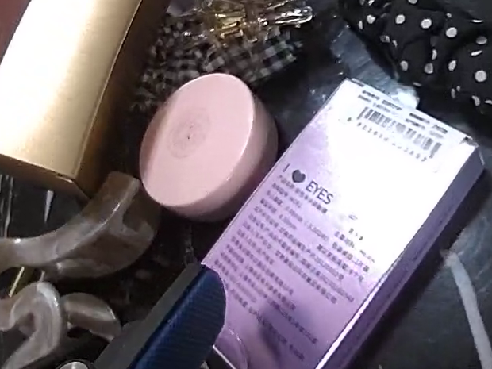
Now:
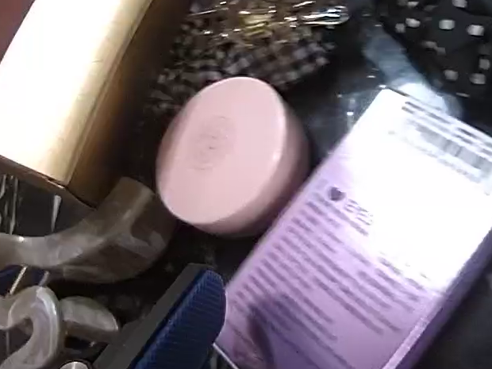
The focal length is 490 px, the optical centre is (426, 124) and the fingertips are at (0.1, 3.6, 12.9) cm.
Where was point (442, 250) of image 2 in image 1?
[392, 224]
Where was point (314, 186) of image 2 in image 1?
[279, 170]
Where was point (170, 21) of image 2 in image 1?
[153, 25]
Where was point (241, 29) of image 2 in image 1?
[216, 30]
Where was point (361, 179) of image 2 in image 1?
[321, 162]
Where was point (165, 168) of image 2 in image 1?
[148, 158]
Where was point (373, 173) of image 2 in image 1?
[332, 156]
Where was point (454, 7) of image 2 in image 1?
[407, 3]
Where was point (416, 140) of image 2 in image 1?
[370, 125]
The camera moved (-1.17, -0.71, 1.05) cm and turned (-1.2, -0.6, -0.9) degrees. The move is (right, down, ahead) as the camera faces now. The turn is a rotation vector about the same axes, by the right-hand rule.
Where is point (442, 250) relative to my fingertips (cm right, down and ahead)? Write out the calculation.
Same point in image 1: (392, 224)
Lens distortion: small
Corrected for the turn = (392, 224) rotated by (1.2, 0.6, 0.9) degrees = (396, 213)
Shift in x = 396 - 442 = -46 px
Pixels from centre = 396 - 426 = -30 px
Depth = (focal length * move right - pixels from centre * move ahead) / shift = (490 * (-1.17) - (-30) * 1.05) / (-46) = (-573.3 - (-31.5)) / (-46) = -541.8 / (-46) = 11.8 cm
Right of the camera = (x - centre x) * depth / focal length = (442 - 426) * 11.8 / 490 = 0.4 cm
Down from the camera = (y - centre y) * depth / focal length = (250 - 124) * 11.8 / 490 = 3.0 cm
Offset = (right, down, depth) - fingertips = (0.4, 3.0, 11.8) - (0.1, 3.6, 12.9) = (0.3, -0.6, -1.1) cm
Between the fingers? yes
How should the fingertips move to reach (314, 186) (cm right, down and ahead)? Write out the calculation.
Same point in image 1: (279, 170)
Lens distortion: small
Corrected for the turn = (279, 170) rotated by (1.2, 0.6, 0.9) degrees = (284, 157)
Shift in x = 284 - 314 = -30 px
Pixels from centre = 284 - 426 = -142 px
Depth = (focal length * move right - pixels from centre * move ahead) / shift = (490 * (-1.17) - (-142) * 1.05) / (-30) = (-573.3 - (-149.1)) / (-30) = -424.2 / (-30) = 14.1 cm
Right of the camera = (x - centre x) * depth / focal length = (314 - 426) * 14.1 / 490 = -3.2 cm
Down from the camera = (y - centre y) * depth / focal length = (186 - 124) * 14.1 / 490 = 1.8 cm
Offset = (right, down, depth) - fingertips = (-3.2, 1.8, 14.1) - (0.1, 3.6, 12.9) = (-3.3, -1.8, 1.2) cm
Between the fingers? no
